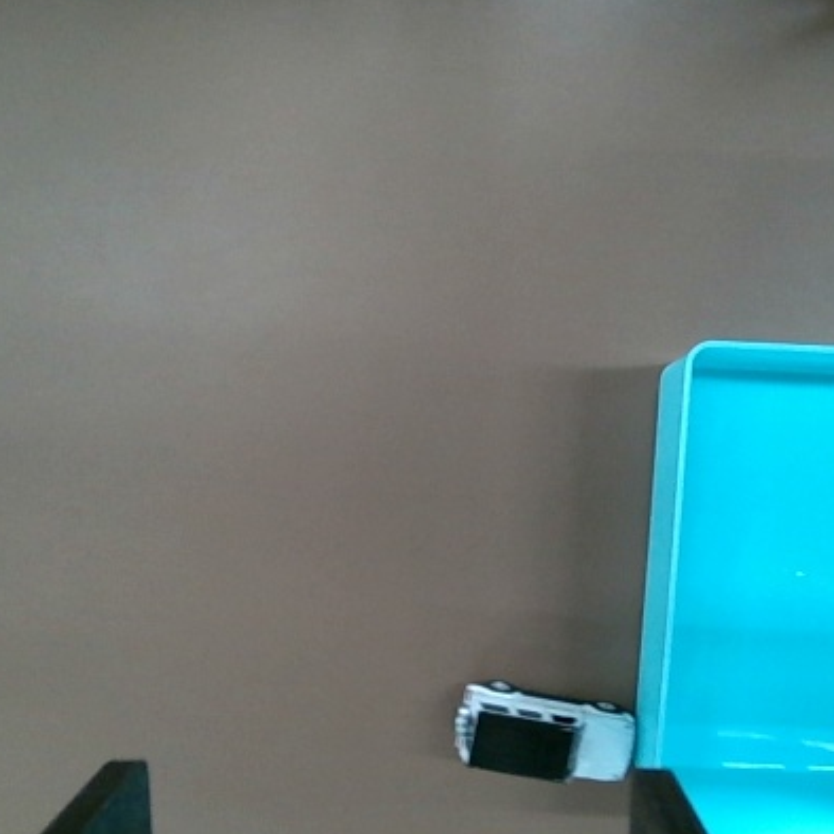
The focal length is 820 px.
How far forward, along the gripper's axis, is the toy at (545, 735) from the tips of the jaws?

about 38.8 centimetres

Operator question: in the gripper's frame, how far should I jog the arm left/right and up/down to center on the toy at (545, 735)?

7.9 centimetres to the right, 16.1 centimetres down

